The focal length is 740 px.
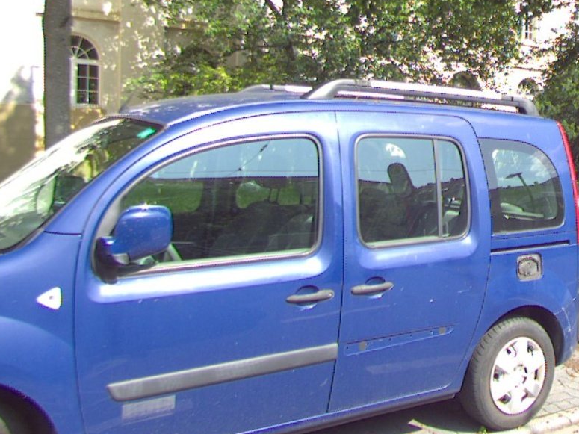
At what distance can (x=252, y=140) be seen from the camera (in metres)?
3.43

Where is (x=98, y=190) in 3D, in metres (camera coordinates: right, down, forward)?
(-0.71, -0.11, 3.09)

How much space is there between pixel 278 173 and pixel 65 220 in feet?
5.36

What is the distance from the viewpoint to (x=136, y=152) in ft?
10.1

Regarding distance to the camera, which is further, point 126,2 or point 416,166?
point 126,2

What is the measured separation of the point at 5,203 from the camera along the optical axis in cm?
436

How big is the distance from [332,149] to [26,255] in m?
1.33

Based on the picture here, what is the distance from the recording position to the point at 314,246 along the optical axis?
208 inches

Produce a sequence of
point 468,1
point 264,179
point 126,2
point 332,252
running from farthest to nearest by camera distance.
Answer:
point 126,2, point 468,1, point 332,252, point 264,179

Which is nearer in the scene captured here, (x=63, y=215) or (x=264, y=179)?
(x=63, y=215)

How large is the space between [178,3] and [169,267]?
19.0 metres

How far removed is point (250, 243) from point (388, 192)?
1.36 m

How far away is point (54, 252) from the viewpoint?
301 cm

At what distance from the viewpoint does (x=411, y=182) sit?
553cm

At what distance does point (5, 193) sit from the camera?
4353 mm

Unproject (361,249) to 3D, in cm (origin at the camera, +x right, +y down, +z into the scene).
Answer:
(47, 20, 482)

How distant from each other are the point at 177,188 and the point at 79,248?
43 cm

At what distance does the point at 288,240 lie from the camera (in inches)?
157

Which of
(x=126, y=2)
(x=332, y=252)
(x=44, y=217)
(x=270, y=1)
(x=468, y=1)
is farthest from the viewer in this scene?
(x=126, y=2)

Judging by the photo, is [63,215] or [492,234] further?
[492,234]

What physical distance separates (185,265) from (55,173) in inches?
35.1

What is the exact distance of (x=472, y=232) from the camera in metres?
3.79

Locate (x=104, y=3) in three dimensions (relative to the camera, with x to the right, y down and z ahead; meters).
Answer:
(-5.90, -6.77, 25.66)
